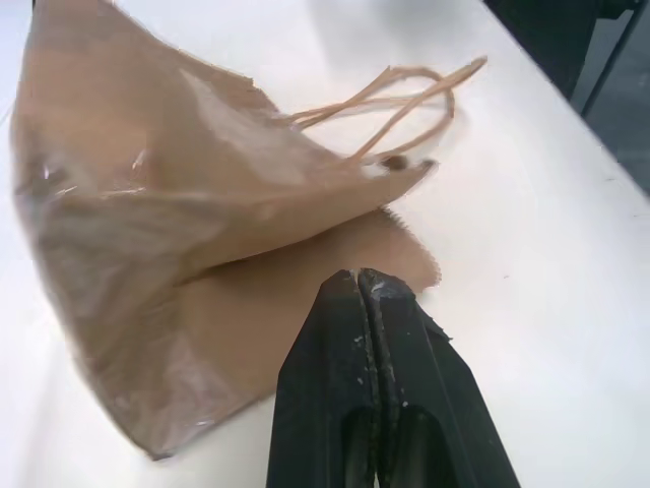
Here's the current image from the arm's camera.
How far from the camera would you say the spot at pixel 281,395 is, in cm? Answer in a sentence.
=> The distance between the lens and the spot at pixel 281,395 is 6.2 cm.
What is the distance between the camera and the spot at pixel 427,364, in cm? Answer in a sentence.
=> The spot at pixel 427,364 lies at roughly 6.3 cm from the camera.
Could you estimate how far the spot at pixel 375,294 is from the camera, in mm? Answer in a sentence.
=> The range from the camera to the spot at pixel 375,294 is 77 mm.
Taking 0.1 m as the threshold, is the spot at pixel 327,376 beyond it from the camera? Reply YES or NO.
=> NO
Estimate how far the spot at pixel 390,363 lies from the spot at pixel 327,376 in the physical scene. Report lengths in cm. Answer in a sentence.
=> A straight line from the spot at pixel 327,376 to the spot at pixel 390,363 would be 1.0 cm long.
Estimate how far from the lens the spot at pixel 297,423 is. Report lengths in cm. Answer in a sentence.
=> The camera sees the spot at pixel 297,423 at a depth of 5.7 cm.
